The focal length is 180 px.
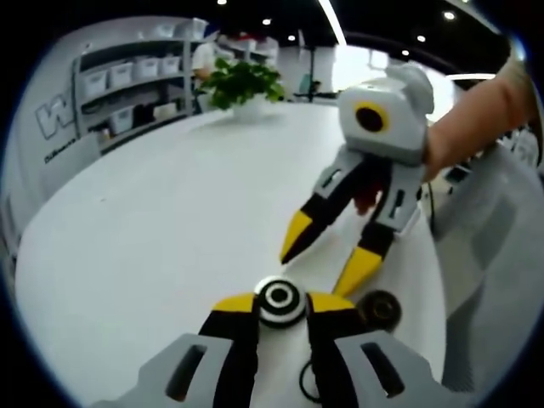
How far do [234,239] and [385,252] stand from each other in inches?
5.94

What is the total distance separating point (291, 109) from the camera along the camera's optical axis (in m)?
1.060

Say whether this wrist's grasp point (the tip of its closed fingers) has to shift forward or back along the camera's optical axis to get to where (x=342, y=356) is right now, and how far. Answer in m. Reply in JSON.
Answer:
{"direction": "back", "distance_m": 0.070}

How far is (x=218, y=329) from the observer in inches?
2.56

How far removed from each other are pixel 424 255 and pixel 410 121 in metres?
0.172

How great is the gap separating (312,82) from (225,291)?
6.852ft

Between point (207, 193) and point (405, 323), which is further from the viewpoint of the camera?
point (207, 193)

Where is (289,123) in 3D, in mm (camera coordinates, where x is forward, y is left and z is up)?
(665, -43, 340)

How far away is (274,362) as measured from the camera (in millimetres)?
97

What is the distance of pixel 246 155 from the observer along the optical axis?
385 mm

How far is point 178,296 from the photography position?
0.441ft

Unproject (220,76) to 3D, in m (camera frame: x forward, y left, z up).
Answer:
(0.554, 0.233, 0.532)

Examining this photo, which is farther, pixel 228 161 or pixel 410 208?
pixel 228 161

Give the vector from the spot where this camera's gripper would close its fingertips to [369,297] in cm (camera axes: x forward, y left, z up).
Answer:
(0.4, -6.9, -1.3)

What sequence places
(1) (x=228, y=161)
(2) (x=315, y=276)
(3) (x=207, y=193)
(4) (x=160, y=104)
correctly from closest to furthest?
(2) (x=315, y=276) → (3) (x=207, y=193) → (1) (x=228, y=161) → (4) (x=160, y=104)

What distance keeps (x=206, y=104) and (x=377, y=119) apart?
1.311 meters

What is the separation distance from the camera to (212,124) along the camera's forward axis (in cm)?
69.6

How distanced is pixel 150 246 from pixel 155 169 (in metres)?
0.256

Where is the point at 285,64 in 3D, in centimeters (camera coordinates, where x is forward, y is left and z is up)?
(352.5, -16.3, 368.8)

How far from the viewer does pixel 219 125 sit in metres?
0.667

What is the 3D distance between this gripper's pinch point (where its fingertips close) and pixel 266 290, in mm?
17

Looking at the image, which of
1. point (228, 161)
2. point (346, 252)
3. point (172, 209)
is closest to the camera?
point (346, 252)

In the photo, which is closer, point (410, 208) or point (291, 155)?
point (410, 208)

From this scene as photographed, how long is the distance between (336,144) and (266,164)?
24.3cm

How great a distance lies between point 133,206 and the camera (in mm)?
236

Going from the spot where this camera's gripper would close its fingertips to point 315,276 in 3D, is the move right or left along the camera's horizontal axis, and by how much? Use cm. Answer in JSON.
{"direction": "right", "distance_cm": 3.1}

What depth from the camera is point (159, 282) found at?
142 mm
